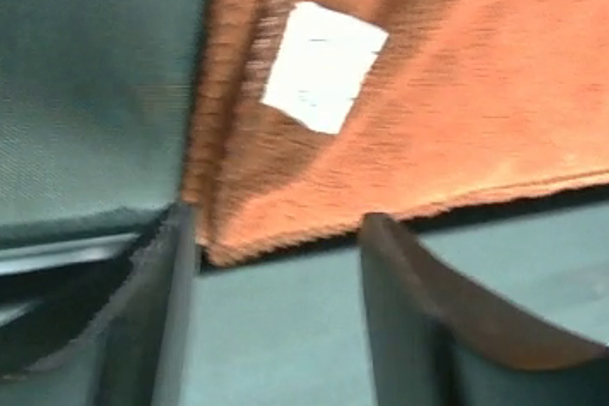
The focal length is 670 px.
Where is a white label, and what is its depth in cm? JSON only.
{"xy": [331, 48], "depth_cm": 15.6}
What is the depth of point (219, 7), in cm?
13.7
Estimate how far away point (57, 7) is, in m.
0.121
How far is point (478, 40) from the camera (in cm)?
17.9
